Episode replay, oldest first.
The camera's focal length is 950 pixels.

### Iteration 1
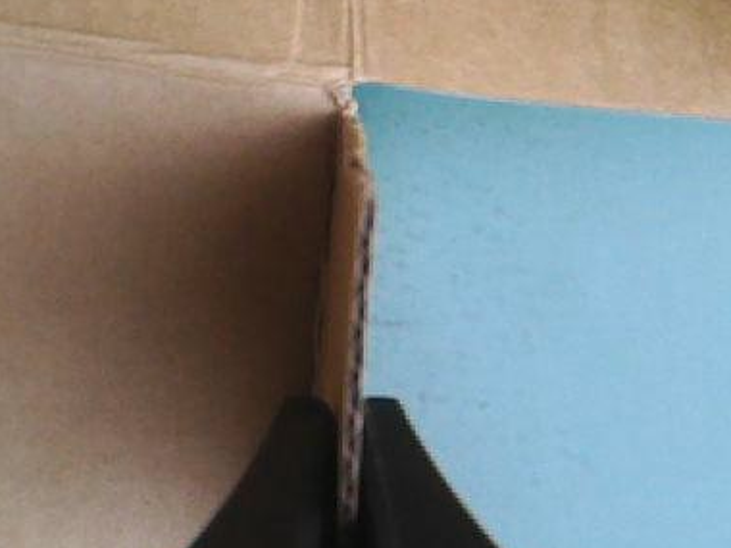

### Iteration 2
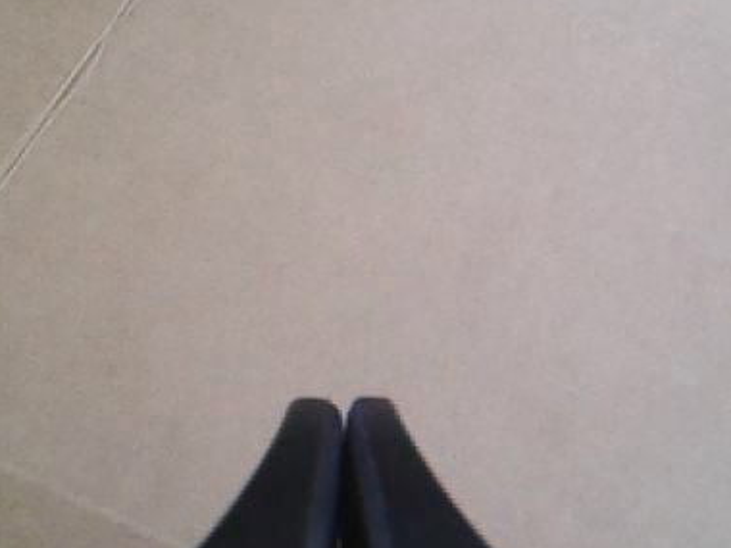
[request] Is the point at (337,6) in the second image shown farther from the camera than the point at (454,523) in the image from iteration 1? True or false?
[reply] True
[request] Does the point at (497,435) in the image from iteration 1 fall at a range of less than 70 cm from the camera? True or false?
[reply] True
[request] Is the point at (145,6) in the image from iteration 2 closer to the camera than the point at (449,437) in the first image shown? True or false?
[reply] False
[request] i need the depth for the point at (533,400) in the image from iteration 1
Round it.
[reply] Approx. 34 cm
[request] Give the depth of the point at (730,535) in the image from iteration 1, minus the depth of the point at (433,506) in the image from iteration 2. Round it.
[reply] 29 cm
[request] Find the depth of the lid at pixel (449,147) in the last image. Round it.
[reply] Approx. 36 cm
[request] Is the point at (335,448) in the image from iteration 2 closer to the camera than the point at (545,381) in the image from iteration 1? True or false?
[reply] True
